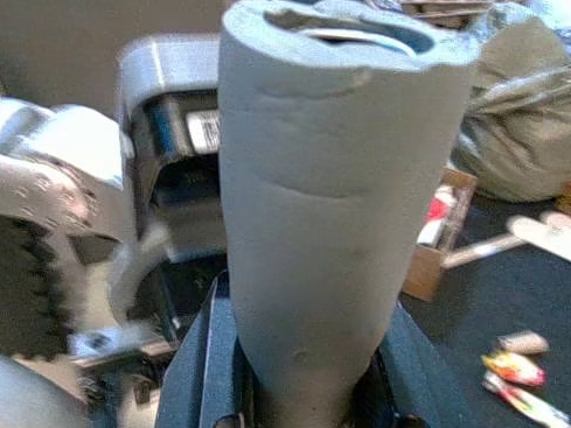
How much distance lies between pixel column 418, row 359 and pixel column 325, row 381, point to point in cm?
1.5cm
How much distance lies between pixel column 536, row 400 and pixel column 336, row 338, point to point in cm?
112.7cm
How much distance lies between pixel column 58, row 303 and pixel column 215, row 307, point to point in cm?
110.6cm
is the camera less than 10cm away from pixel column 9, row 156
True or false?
false
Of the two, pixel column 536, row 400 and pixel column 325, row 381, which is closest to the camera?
pixel column 325, row 381
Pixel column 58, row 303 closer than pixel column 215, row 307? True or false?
false
